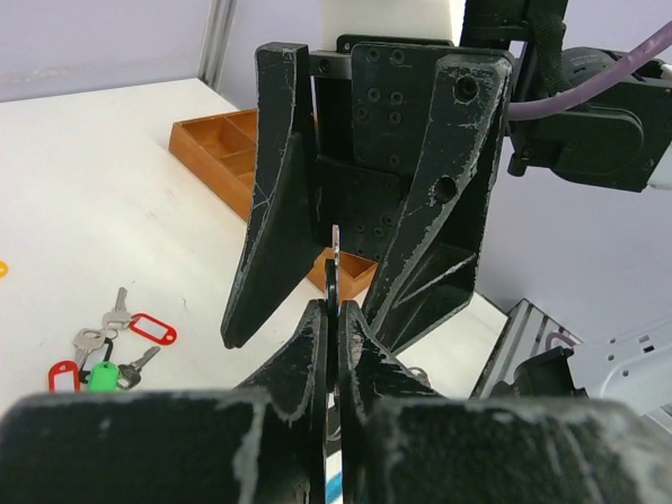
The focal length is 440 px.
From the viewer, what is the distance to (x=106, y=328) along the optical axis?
0.419 m

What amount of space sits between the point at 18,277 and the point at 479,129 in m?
0.456

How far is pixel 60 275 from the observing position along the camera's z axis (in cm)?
44.0

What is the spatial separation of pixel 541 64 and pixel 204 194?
489mm

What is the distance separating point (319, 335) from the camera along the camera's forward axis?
0.363 ft

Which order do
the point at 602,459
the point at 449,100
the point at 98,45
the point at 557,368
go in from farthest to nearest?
the point at 98,45, the point at 557,368, the point at 449,100, the point at 602,459

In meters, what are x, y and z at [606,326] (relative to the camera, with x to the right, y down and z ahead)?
(0.422, 0.116, 0.675)

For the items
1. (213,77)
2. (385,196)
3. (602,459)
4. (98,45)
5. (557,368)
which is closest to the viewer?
(602,459)

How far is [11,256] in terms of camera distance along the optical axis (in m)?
0.435

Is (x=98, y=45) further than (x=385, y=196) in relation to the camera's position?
Yes

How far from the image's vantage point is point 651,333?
0.358 metres

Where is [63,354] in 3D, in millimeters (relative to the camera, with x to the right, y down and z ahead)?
(-241, 91, 388)

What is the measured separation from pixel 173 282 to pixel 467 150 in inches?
16.35

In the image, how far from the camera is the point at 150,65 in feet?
2.530

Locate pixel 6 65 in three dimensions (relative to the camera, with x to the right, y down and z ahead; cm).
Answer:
(-44.0, -24.9, 58.8)

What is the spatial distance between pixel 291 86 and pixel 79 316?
35.7cm

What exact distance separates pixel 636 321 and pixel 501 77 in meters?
0.671

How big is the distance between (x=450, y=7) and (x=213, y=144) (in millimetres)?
585

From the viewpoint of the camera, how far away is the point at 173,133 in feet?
2.044

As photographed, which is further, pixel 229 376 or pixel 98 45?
pixel 98 45

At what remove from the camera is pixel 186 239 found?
54.0 centimetres

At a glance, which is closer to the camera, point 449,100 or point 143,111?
point 449,100

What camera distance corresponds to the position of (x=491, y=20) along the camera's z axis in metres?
0.203
